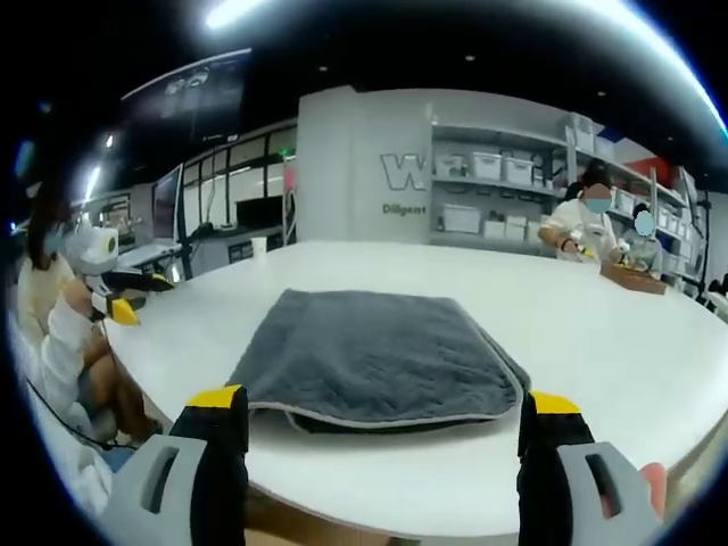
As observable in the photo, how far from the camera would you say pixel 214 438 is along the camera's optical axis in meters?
0.061

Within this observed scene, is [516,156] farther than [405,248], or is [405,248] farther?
[516,156]

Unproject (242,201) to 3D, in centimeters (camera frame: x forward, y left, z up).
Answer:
(326.2, 214.4, 131.4)

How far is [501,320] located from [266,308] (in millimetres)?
457

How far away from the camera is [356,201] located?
9.282ft

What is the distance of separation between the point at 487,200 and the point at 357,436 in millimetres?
2885

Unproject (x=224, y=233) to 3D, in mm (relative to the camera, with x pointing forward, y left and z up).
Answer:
(2120, 1594, 527)

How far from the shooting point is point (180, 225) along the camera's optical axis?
0.562 m

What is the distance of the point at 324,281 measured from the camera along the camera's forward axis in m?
0.627

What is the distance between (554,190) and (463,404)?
100.13 inches

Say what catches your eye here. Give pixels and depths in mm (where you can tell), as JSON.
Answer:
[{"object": "wooden tray", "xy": [633, 276]}, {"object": "paper cup", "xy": [259, 246], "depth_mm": 904}, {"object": "dark grey folded towel", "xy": [381, 358], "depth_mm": 295}, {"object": "white table", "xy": [637, 353]}]

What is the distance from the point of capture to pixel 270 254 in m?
1.031

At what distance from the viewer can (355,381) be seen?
0.824ft

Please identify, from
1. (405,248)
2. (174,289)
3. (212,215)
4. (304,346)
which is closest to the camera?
(304,346)

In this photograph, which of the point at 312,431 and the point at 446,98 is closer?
the point at 312,431

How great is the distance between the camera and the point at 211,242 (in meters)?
1.953

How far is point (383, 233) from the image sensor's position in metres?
2.904

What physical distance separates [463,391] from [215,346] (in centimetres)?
35.5
